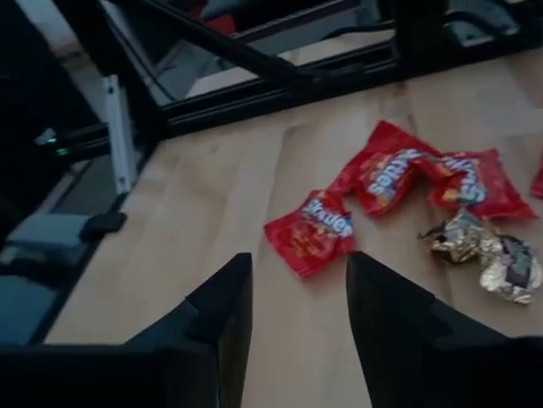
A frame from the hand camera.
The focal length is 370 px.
need width of the red candy packet at (x=310, y=236)
Measure in cm. No need to be exact. Leave out the unit.
6

What is the Euclidean distance between the gold-and-dark wrapper at (x=510, y=278) and the red candy packet at (x=310, y=236) (cm)? No need to be exact. Leave out the unit.
13

What's the distance from my viewpoint to the red candy packet at (x=310, y=236) (cm)? No need to be exact. Leave out the unit.
28

